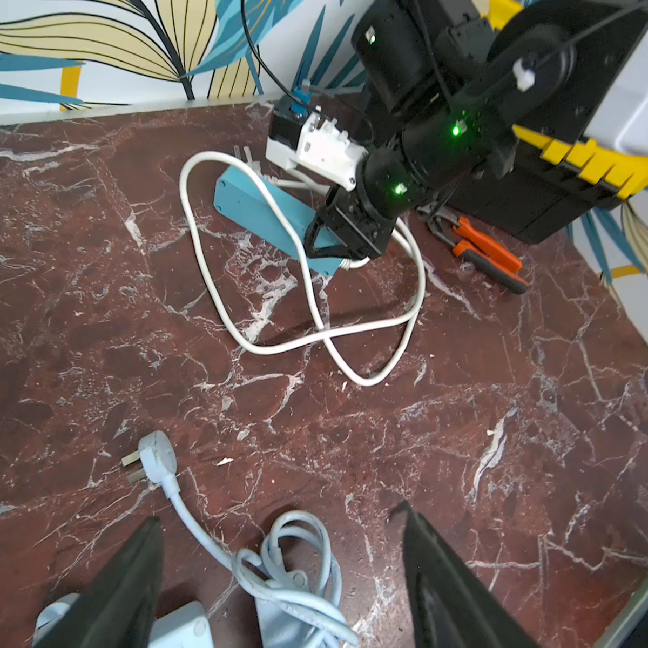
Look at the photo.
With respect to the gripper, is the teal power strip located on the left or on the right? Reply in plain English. In this image, the teal power strip sits on the gripper's left.
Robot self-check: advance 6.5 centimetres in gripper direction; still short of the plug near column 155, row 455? Yes
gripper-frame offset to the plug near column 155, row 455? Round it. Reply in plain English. The hand-frame displacement from the fingertips to the plug near column 155, row 455 is 10 centimetres to the left, 12 centimetres down and 14 centimetres forward.
